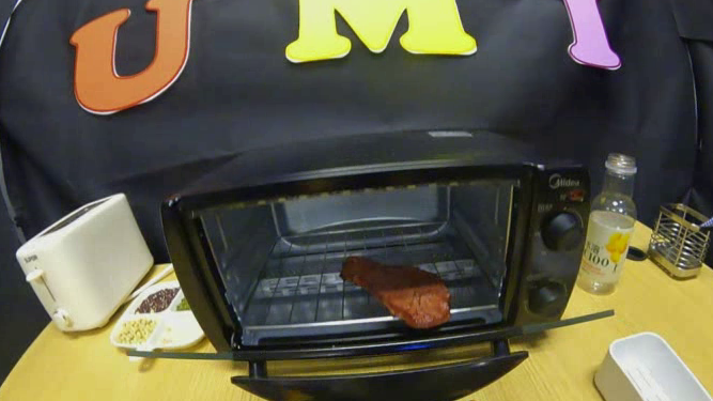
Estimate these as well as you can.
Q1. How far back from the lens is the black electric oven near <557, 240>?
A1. 8.8 inches.

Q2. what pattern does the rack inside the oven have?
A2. a grid of metal wires

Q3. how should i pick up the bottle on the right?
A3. grip it around the middle of its body and keep it upright, since it may be made of glass.

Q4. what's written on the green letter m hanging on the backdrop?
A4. the letter m on the backdrop is yellow, not green, and there's no writing visible on it.

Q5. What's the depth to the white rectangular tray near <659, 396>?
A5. 5.9 inches.

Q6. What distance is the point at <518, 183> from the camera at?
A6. 8.8 inches.

